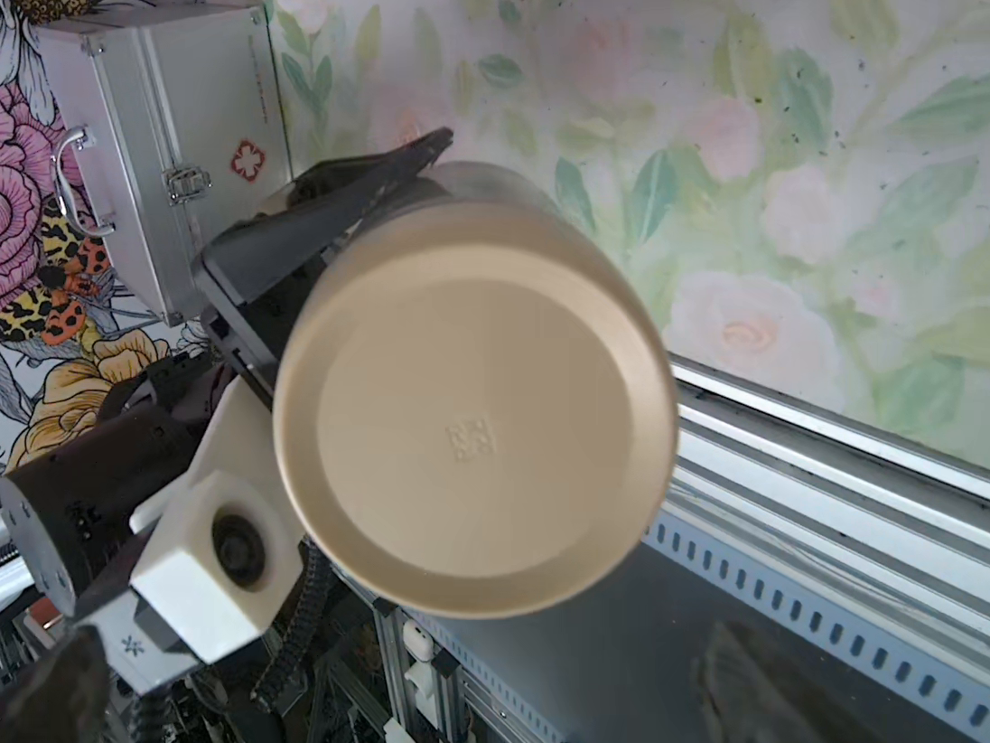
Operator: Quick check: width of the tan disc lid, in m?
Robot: Approximately 0.073 meters.
